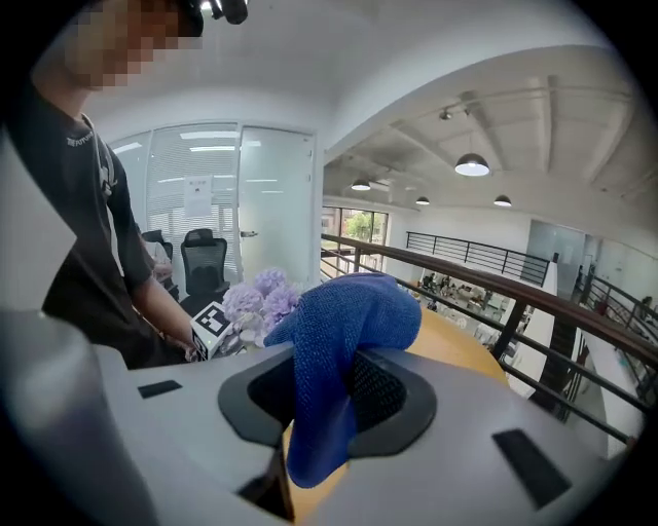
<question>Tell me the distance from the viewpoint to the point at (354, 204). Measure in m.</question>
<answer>That's 5.682 meters.</answer>
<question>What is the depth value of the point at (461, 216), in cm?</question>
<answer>Depth: 477.9 centimeters.</answer>
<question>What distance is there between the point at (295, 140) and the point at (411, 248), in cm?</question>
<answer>About 700.0 centimeters.</answer>
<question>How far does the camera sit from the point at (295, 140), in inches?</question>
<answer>I'd estimate 65.9 inches.</answer>
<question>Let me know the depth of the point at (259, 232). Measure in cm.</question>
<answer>Approximately 187.0 centimeters.</answer>
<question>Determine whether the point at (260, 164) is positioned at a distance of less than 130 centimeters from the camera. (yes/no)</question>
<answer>no</answer>
